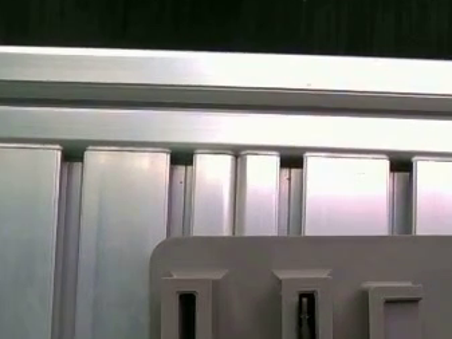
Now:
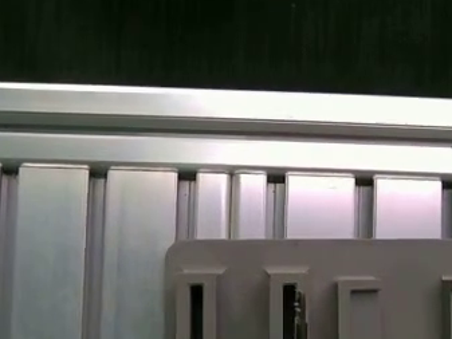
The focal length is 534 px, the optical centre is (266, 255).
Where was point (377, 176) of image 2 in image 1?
[417, 158]
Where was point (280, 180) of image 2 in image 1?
[297, 163]
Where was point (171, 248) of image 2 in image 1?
[158, 247]
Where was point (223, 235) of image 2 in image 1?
[225, 231]
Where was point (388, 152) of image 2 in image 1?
[430, 129]
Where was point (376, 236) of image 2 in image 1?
[416, 232]
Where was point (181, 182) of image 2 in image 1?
[175, 167]
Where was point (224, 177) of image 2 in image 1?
[227, 159]
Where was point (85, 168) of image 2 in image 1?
[56, 148]
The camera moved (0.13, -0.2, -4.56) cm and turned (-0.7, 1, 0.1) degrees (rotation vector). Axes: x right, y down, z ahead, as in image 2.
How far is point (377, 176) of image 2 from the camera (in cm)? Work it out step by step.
Same point in image 1: (417, 158)
Lens distortion: small
Without the rotation = (417, 158) rotated by (0.7, -1, -0.1) degrees = (407, 151)
Parallax in x = 407 - 377 = 30 px
Pixels from centre = 407 - 266 = 141 px
Depth = (focal length * move right - pixels from centre * move ahead) / parallax = (534 * 0.13 - 141 * (-4.56)) / 30 = (69.42 - (-642.96)) / 30 = 712.38 / 30 = 23.7 cm
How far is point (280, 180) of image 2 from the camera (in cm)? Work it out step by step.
Same point in image 1: (297, 163)
Lens distortion: small
Without the rotation = (297, 163) rotated by (0.7, -1, -0.1) degrees = (288, 156)
Parallax in y = 156 - 180 = -24 px
Pixels from centre = 156 - 255 = -99 px
Depth = (focal length * move down - pixels from centre * move ahead) / parallax = (534 * (-0.2) - (-99) * (-4.56)) / (-24) = (-106.8 - 451.44) / (-24) = -558.24 / (-24) = 23.3 cm
